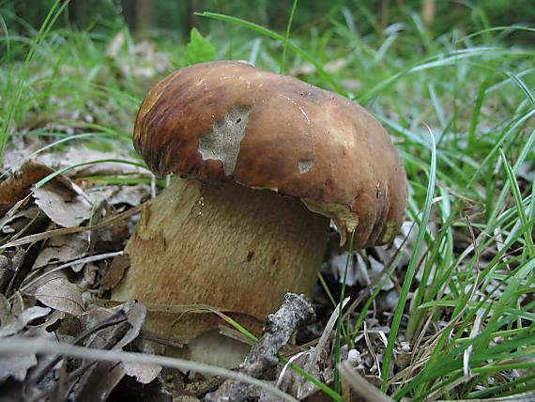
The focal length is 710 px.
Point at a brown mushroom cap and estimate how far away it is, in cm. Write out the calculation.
Location: (276, 144)
Edge pixels: (146, 97), (405, 191)
Size in pixels = √((405 − 146)² + (191 − 97)²) = 276 px
Physical size ≈ 9.3 cm
Depth = focal length × physical size ÷ size in pixels = 710 × 9.3 ÷ 276 = 23.9 cm
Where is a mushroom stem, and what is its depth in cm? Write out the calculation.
Location: (223, 250)
Edge pixels: (129, 257), (325, 240)
Size in pixels = √((325 − 129)² + (257 − 240)²) = 197 px
Physical size ≈ 7.3 cm
Depth = focal length × physical size ÷ size in pixels = 710 × 7.3 ÷ 197 = 26.3 cm
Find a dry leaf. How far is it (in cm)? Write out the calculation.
Location: (62, 206)
Edge pixels: (34, 192), (88, 218)
Size in pixels = √((88 − 34)² + (218 − 192)²) = 60 px
Physical size ≈ 2.5 cm
Depth = focal length × physical size ÷ size in pixels = 710 × 2.5 ÷ 60 = 29.6 cm
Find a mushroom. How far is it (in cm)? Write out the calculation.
Location: (251, 193)
Edge pixels: (141, 301), (355, 103)
Size in pixels = √((355 − 141)² + (301 − 103)²) = 292 px
Physical size ≈ 10.3 cm
Depth = focal length × physical size ÷ size in pixels = 710 × 10.3 ÷ 292 = 25.0 cm
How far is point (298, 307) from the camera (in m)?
0.23
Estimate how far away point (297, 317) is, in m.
0.23
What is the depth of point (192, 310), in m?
0.25
